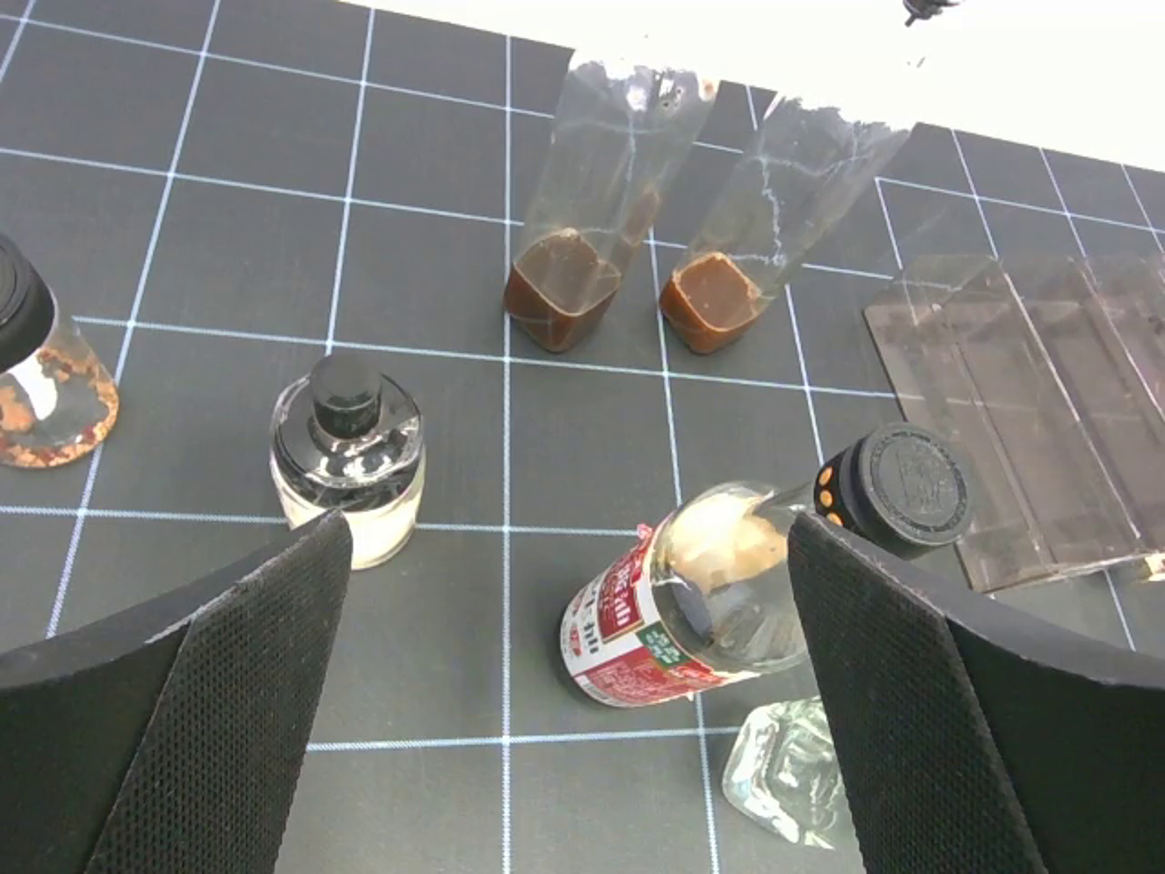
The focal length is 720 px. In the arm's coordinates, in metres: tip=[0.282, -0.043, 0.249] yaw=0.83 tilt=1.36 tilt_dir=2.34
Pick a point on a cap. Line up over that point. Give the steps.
Cap: pixel (896, 490)
Going straight down, the gripper lands at: (455, 691)
Error right in the image: about 0.076 m
Error up in the image: about 0.012 m
Image right, in the arm's axes = (cos(yaw), sin(yaw)) = (cos(0.83), sin(0.83)) = (0.675, 0.738)
Image up, in the arm's axes = (-sin(yaw), cos(yaw)) = (-0.738, 0.675)
Move = error right * image right + error up * image up = 0.076 * (0.675, 0.738) + 0.012 * (-0.738, 0.675) = (0.042, 0.064) m
Target = tip + move = (0.282, -0.043) + (0.042, 0.064) = (0.324, 0.021) m
Length of the move = sqrt(0.042^2 + 0.064^2) = 0.077 m
Lined up already (within 0.02 m)? 0.077 >= 0.02, so no
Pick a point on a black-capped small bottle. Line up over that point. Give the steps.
Black-capped small bottle: pixel (346, 426)
Going straight down, the gripper lands at: (455, 691)
Error right in the image: about -0.057 m
Error up in the image: about 0.073 m
Image right, in the arm's axes = (cos(yaw), sin(yaw)) = (cos(0.83), sin(0.83)) = (0.675, 0.738)
Image up, in the arm's axes = (-sin(yaw), cos(yaw)) = (-0.738, 0.675)
Move = error right * image right + error up * image up = -0.057 * (0.675, 0.738) + 0.073 * (-0.738, 0.675) = (-0.092, 0.007) m
Target = tip + move = (0.282, -0.043) + (-0.092, 0.007) = (0.190, -0.036) m
Length of the move = sqrt((-0.092)^2 + 0.007^2) = 0.092 m
Lined up already (within 0.02 m)? 0.092 >= 0.02, so no
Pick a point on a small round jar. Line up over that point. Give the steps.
Small round jar: pixel (59, 396)
Going straight down, the gripper lands at: (455, 691)
Error right in the image: about -0.190 m
Error up in the image: about 0.113 m
Image right, in the arm's axes = (cos(yaw), sin(yaw)) = (cos(0.83), sin(0.83)) = (0.675, 0.738)
Image up, in the arm's axes = (-sin(yaw), cos(yaw)) = (-0.738, 0.675)
Move = error right * image right + error up * image up = -0.190 * (0.675, 0.738) + 0.113 * (-0.738, 0.675) = (-0.212, -0.064) m
Target = tip + move = (0.282, -0.043) + (-0.212, -0.064) = (0.070, -0.107) m
Length of the move = sqrt((-0.212)^2 + (-0.064)^2) = 0.221 m
Lined up already (within 0.02 m)? 0.221 >= 0.02, so no
